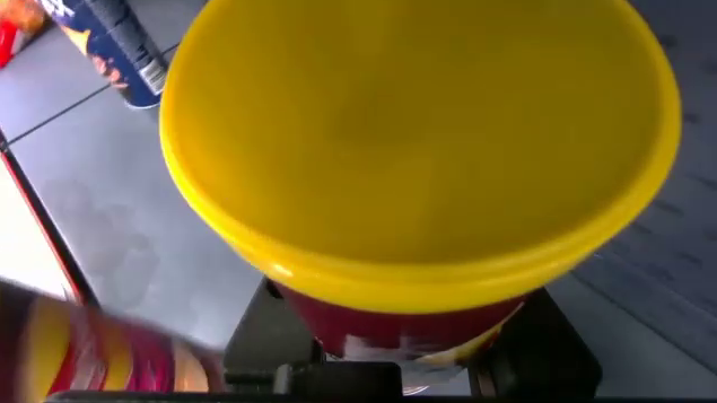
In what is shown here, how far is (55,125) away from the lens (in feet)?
1.38

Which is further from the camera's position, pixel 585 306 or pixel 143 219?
pixel 143 219

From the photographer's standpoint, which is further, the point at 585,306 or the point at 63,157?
the point at 63,157

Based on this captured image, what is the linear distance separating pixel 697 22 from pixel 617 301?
0.19 meters

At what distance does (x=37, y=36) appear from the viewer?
529 mm

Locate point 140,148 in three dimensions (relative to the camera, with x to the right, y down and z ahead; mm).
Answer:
(-229, -55, 389)

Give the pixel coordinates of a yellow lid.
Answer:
(416, 134)

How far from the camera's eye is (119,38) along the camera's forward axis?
346 millimetres

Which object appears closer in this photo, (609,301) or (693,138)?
(693,138)

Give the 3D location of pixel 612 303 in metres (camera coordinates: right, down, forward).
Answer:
(0.179, 0.072, 0.263)

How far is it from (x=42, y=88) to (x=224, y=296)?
15.57 inches

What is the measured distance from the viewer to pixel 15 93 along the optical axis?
463 mm

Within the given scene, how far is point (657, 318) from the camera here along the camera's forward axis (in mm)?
243

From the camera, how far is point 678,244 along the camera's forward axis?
20.0cm

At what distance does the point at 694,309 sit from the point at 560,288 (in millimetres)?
72

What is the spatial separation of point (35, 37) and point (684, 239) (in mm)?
752

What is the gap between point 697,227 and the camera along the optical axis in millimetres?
186

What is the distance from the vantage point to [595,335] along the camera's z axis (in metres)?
0.25
